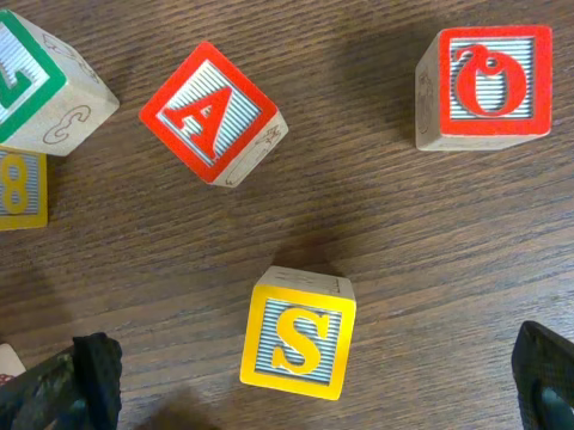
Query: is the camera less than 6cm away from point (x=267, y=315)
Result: no
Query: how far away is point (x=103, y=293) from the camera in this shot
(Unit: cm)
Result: about 15.3cm
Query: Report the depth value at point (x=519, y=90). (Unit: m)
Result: about 0.104m
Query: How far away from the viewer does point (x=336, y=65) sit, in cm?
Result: about 14.0cm
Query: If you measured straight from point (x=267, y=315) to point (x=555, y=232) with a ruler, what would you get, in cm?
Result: about 10.6cm
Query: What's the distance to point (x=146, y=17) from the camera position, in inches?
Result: about 5.8in
